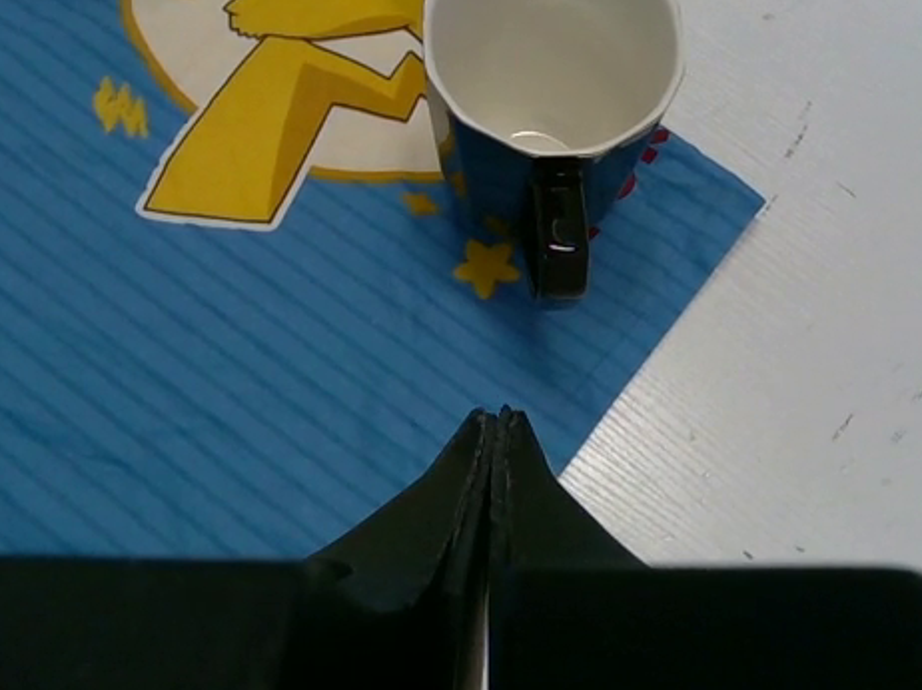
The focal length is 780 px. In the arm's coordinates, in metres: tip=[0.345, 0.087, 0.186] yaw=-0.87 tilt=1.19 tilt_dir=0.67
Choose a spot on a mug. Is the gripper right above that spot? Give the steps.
Mug: pixel (551, 26)
Going straight down, the gripper lands at: (482, 511)
Offset right in the picture: about 0.018 m
Offset up in the picture: about 0.160 m
Picture right, in the arm's axes = (cos(yaw), sin(yaw)) = (cos(-0.87), sin(-0.87)) = (0.645, -0.764)
Picture up, in the arm's axes = (-sin(yaw), cos(yaw)) = (0.764, 0.645)
Move = offset right * picture right + offset up * picture up = 0.018 * (0.645, -0.764) + 0.160 * (0.764, 0.645) = (0.134, 0.089) m
Goal = tip + move = (0.345, 0.087) + (0.134, 0.089) = (0.479, 0.176) m
Length of the move = sqrt(0.134^2 + 0.089^2) = 0.161 m
Lined up (within 0.02 m)? 0.161 >= 0.02, so no
